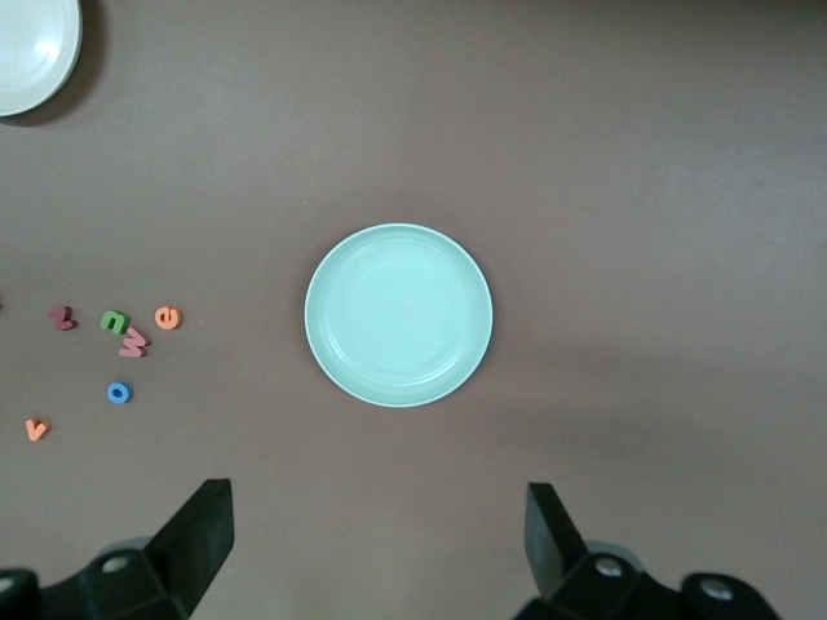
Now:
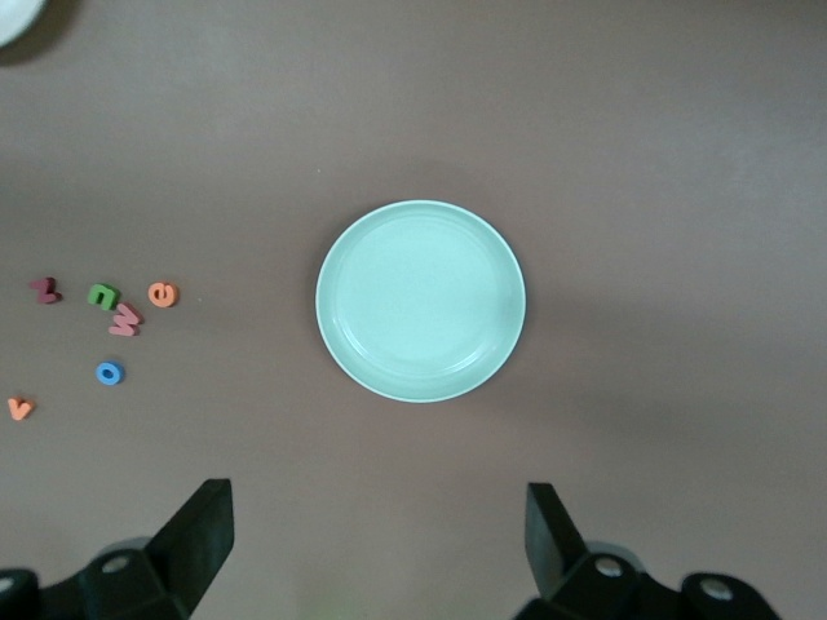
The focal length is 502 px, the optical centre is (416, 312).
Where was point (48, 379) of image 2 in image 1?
[63, 400]
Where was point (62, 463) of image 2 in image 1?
[74, 481]
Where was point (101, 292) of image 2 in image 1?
[112, 317]
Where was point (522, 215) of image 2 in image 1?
[486, 234]
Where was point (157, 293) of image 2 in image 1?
[162, 317]
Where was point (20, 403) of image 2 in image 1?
[36, 424]
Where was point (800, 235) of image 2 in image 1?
[735, 242]
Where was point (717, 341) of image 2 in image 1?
[672, 341]
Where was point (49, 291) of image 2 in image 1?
[66, 318]
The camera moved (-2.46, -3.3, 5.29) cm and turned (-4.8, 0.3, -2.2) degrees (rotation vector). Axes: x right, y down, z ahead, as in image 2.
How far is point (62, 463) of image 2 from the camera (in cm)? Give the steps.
Same point in image 1: (74, 481)
Lens distortion: small
Corrected for the turn = (74, 481) rotated by (4.8, -0.3, 2.2) degrees = (73, 423)
Parallax in y = 423 - 463 = -40 px
Pixels from centre = 423 - 312 = 111 px
Depth = (focal length · move down - pixels from centre · move ahead) / parallax = (502 · (-3.3) - 111 · 5.29) / (-40) = (-1656.6 - 587.19) / (-40) = -2243.79 / (-40) = 56.1 cm
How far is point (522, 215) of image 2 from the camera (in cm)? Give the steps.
Same point in image 1: (486, 234)
Lens distortion: small
Corrected for the turn = (486, 234) rotated by (4.8, -0.3, 2.2) degrees = (488, 193)
Parallax in x = 488 - 522 = -34 px
Pixels from centre = 488 - 416 = 72 px
Depth = (focal length · move right - pixels from centre · move ahead) / parallax = (502 · (-2.46) - 72 · 5.29) / (-34) = (-1234.92 - 380.88) / (-34) = -1615.8 / (-34) = 47.5 cm
